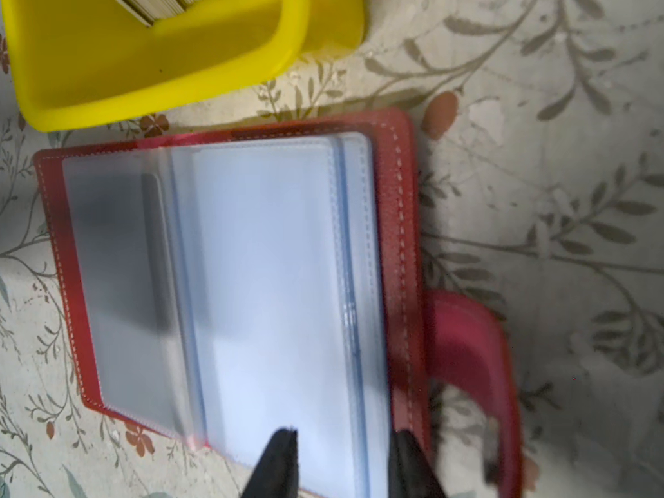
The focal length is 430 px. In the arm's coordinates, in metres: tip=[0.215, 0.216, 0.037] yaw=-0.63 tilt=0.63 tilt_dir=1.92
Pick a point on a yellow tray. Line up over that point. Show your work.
Yellow tray: pixel (101, 68)
Spot straight below the gripper: (377, 409)
Gap right in the image ≈ -0.083 m
Gap up in the image ≈ 0.083 m
Image right, in the arm's axes = (cos(yaw), sin(yaw)) = (cos(-0.63), sin(-0.63)) = (0.808, -0.589)
Image up, in the arm's axes = (-sin(yaw), cos(yaw)) = (0.589, 0.808)
Move = gap right * image right + gap up * image up = -0.083 * (0.808, -0.589) + 0.083 * (0.589, 0.808) = (-0.018, 0.116) m
Target = tip + move = (0.215, 0.216) + (-0.018, 0.116) = (0.197, 0.332) m
Length of the move = sqrt((-0.018)^2 + 0.116^2) = 0.117 m
Lined up already (within 0.02 m)? 0.117 >= 0.02, so no
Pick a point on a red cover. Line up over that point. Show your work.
Red cover: pixel (470, 364)
Spot straight below the gripper: (377, 409)
Gap right in the image ≈ 0.022 m
Gap up in the image ≈ 0.015 m
Image right, in the arm's axes = (cos(yaw), sin(yaw)) = (cos(-0.63), sin(-0.63)) = (0.808, -0.589)
Image up, in the arm's axes = (-sin(yaw), cos(yaw)) = (0.589, 0.808)
Move = gap right * image right + gap up * image up = 0.022 * (0.808, -0.589) + 0.015 * (0.589, 0.808) = (0.027, -0.001) m
Target = tip + move = (0.215, 0.216) + (0.027, -0.001) = (0.242, 0.215) m
Length of the move = sqrt(0.027^2 + (-0.001)^2) = 0.027 m
Lined up already (within 0.02 m)? 0.027 >= 0.02, so no
